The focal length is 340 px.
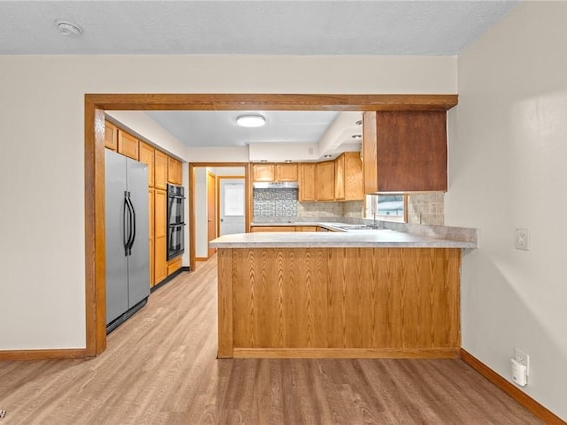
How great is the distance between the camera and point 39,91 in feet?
8.13

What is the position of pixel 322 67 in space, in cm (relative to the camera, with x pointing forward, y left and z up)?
(257, -30, 110)

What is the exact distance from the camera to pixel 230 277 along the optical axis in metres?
2.55

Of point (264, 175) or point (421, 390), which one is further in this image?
point (264, 175)

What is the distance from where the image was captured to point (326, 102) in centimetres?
256

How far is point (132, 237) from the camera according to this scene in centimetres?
341

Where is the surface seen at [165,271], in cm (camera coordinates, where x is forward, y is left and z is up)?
(501, 179, -90)

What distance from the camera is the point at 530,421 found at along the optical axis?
1.82 metres

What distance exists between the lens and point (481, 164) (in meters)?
2.34

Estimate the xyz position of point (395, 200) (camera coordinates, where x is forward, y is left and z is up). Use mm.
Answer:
(3939, -1292, 144)

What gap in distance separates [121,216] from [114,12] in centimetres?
185

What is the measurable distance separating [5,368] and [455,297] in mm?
3337

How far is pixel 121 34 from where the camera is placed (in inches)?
86.6

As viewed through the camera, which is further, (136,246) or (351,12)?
(136,246)

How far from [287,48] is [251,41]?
0.28 m

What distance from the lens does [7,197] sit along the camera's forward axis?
2.45 meters

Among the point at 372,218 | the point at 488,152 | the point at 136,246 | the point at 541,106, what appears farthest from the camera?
the point at 372,218

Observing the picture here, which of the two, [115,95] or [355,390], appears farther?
[115,95]

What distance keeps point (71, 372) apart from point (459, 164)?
3169 mm

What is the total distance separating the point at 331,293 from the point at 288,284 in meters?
0.34

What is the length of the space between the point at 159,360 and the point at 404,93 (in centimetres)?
274

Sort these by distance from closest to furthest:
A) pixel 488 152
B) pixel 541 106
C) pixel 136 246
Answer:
pixel 541 106 < pixel 488 152 < pixel 136 246

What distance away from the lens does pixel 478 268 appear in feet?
7.89
